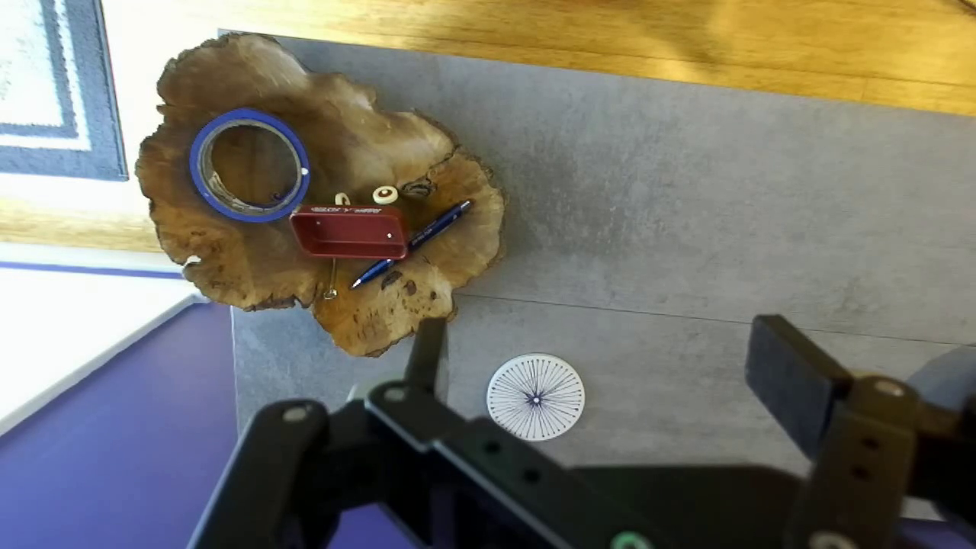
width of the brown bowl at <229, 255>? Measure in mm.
~295 millimeters
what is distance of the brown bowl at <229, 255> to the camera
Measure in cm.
~50.6 centimeters
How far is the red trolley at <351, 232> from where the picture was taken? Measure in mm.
~488 millimeters
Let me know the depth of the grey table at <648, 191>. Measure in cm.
~53.3 centimeters
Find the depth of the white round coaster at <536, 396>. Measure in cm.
~60.9 centimeters
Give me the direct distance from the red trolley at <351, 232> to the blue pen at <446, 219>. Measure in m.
~0.084 meters
